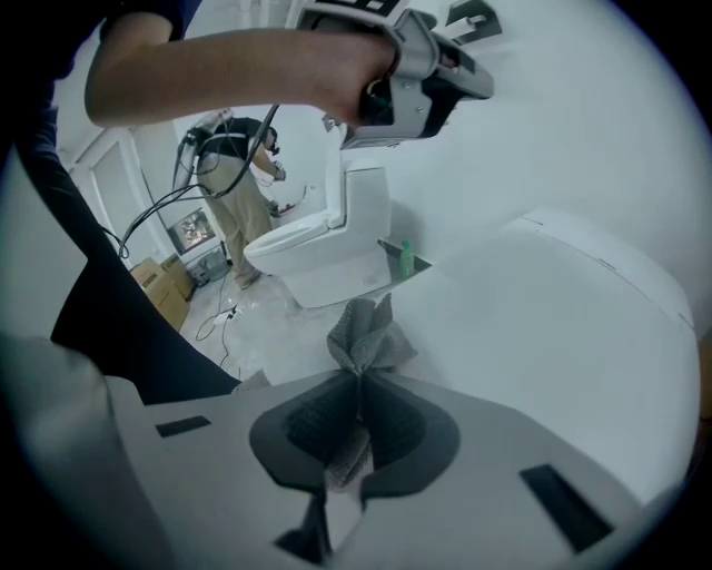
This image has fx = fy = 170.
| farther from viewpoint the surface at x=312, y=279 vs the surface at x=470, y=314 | The surface at x=312, y=279 |
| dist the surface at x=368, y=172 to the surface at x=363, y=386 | 74.9 cm |
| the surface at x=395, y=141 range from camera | 12.2 cm |
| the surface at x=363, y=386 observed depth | 9.6 cm |
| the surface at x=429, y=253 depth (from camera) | 90.9 cm |
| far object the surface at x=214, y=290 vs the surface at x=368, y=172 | The surface at x=214, y=290 |
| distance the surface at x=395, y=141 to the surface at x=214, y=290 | 231.1 cm |
